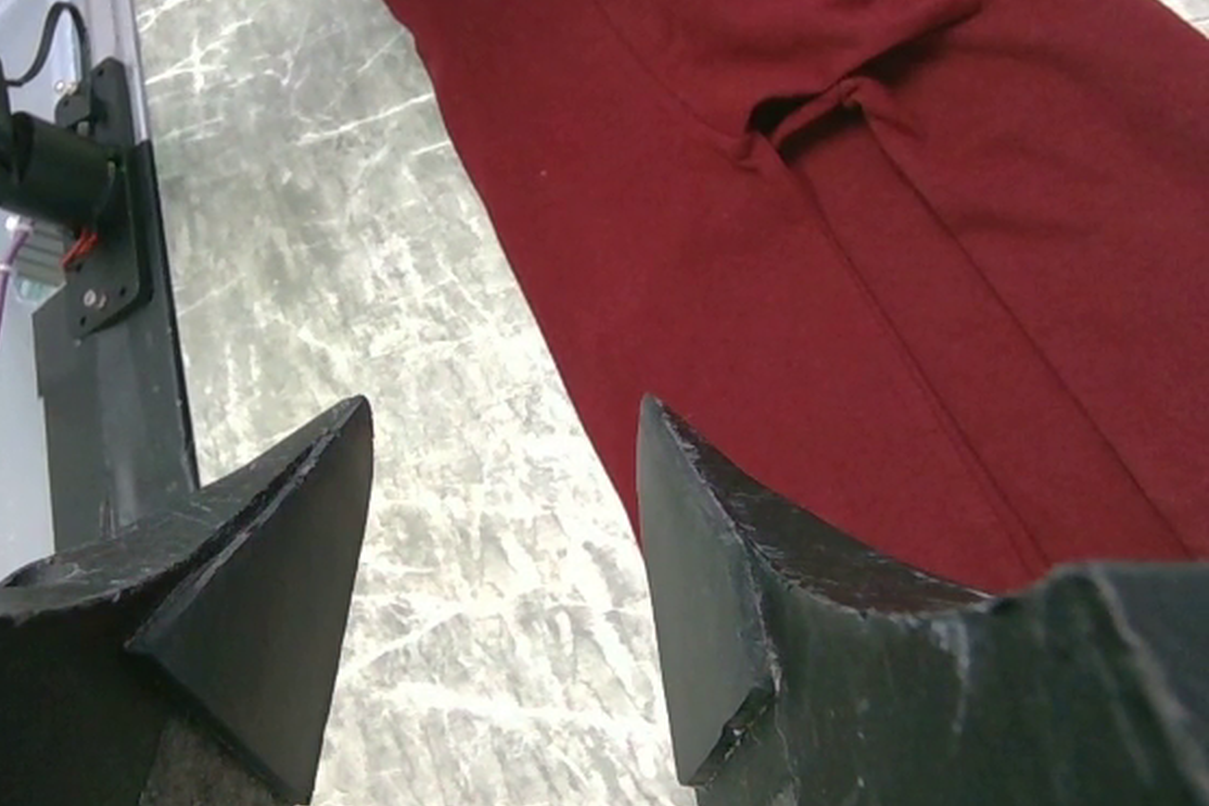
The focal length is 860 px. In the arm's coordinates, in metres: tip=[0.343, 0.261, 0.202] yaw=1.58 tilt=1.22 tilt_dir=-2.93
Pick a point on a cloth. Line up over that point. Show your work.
Cloth: pixel (834, 155)
Spot straight below the gripper: (781, 498)
Error right in the picture ≈ 0.031 m
Error up in the picture ≈ 0.125 m
Picture right, in the arm's axes = (cos(yaw), sin(yaw)) = (cos(1.58), sin(1.58)) = (-0.009, 1.000)
Picture up, in the arm's axes = (-sin(yaw), cos(yaw)) = (-1.000, -0.009)
Move = error right × picture right + error up × picture up = 0.031 × (-0.009, 1.000) + 0.125 × (-1.000, -0.009) = (-0.125, 0.030) m
Goal = tip + move = (0.343, 0.261) + (-0.125, 0.030) = (0.218, 0.291) m
Distance to move = √((-0.125)² + 0.030²) = 0.129 m
Lined up to begin with (within 0.02 m)? 0.129 ≥ 0.02, so no
